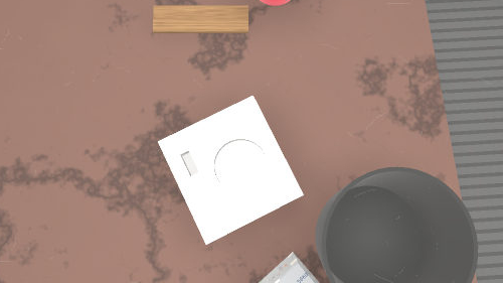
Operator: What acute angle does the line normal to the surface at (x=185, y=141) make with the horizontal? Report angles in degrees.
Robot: 90
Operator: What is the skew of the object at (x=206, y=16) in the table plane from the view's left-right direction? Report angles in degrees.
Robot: 0
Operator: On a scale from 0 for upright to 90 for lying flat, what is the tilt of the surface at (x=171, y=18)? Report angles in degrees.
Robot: 90
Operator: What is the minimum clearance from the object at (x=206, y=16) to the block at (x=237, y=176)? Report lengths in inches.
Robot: 2.6
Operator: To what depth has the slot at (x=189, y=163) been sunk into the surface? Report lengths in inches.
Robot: 0.3
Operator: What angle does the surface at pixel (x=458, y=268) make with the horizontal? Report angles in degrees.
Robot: 87
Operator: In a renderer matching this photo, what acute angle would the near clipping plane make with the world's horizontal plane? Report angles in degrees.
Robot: 9
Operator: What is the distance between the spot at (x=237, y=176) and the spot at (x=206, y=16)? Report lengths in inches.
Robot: 5.6
